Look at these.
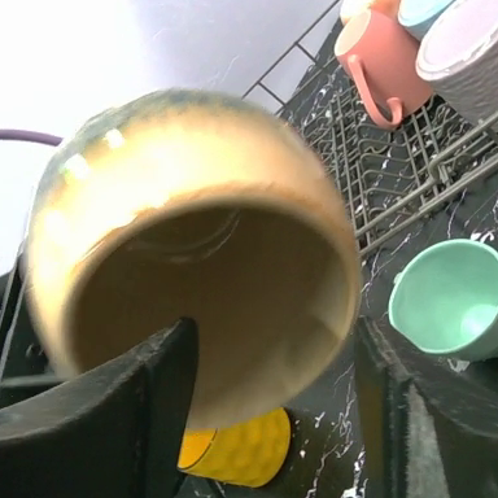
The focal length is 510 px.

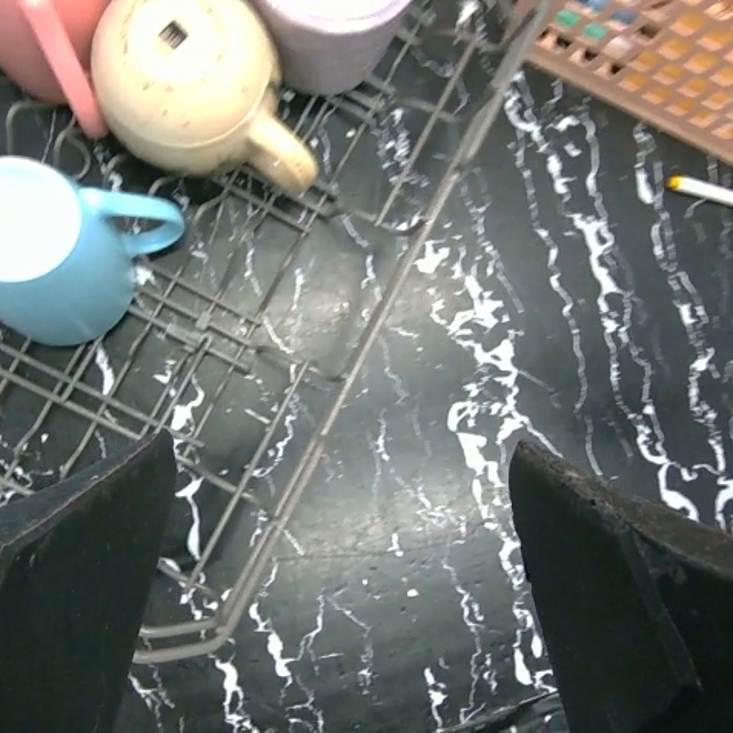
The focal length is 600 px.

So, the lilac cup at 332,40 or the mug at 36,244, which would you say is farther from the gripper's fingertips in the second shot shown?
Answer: The lilac cup
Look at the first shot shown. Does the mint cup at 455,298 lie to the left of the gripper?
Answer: No
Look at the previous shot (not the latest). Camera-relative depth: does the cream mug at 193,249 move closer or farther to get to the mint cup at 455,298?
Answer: Farther
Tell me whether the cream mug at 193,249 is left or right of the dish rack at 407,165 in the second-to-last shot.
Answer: Left
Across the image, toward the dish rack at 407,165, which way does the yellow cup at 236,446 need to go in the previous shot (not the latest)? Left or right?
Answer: Right
